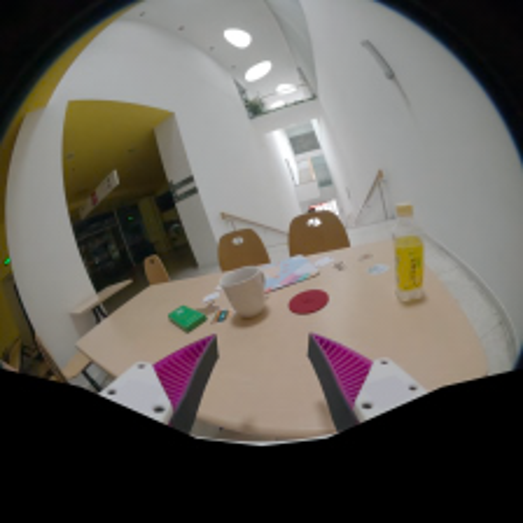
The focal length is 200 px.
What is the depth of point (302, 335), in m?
0.342
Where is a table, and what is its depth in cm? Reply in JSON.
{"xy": [257, 351], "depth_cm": 33.6}
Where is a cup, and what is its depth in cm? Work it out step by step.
Location: (243, 293)
Edges: (225, 291), (262, 291)
Size in the image = 262 − 225 = 37 px
Actual size ≈ 7.9 cm
Distance = focal length × actual size / size in the image = 200 × 7.9 / 37 = 42.7 cm
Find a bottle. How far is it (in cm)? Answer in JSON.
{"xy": [409, 255], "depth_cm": 27.0}
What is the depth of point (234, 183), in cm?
448.9
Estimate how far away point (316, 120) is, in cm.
490.8
